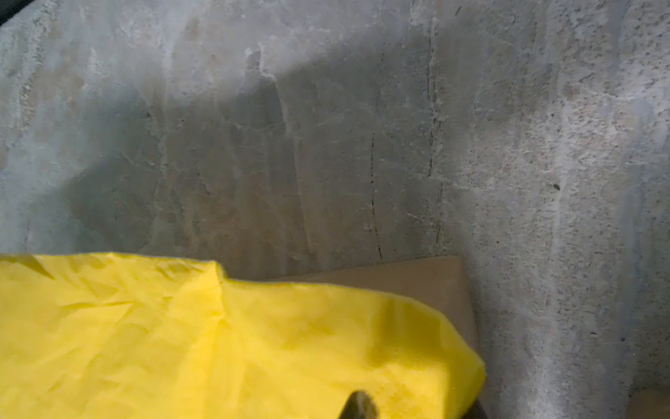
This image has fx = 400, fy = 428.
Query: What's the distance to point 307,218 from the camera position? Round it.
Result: 7 inches, roughly.
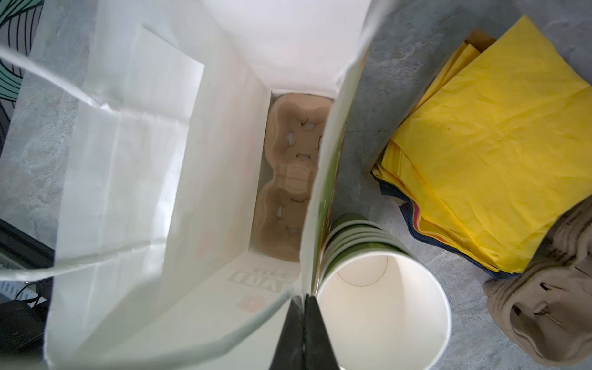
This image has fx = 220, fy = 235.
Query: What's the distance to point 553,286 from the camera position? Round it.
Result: 11 inches, roughly.
